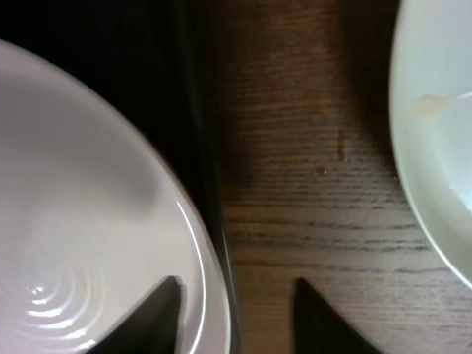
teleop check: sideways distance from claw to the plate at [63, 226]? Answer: 77 millimeters left
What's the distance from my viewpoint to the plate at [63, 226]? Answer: 143 millimeters
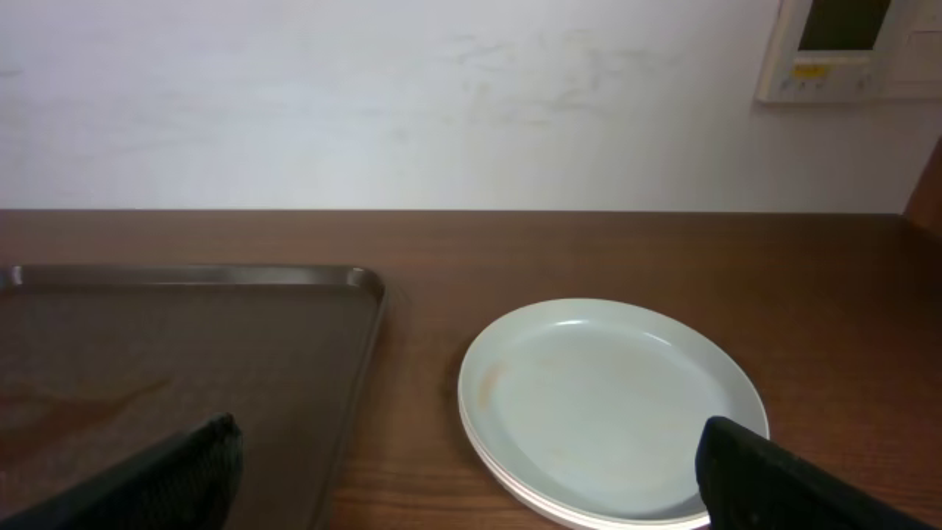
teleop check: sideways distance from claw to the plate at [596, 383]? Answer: 91 millimeters right
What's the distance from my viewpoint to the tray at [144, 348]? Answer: 382 millimeters
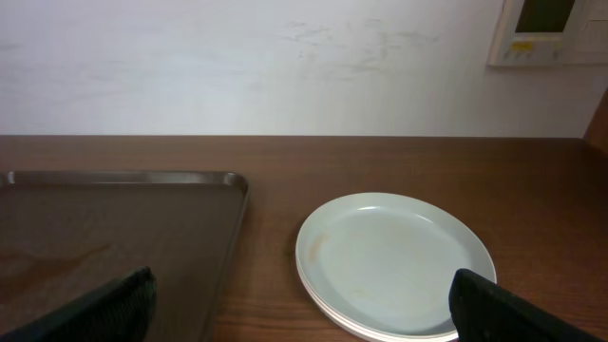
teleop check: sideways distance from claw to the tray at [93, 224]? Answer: 261 millimeters left
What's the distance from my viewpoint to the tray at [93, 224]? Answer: 382 millimeters
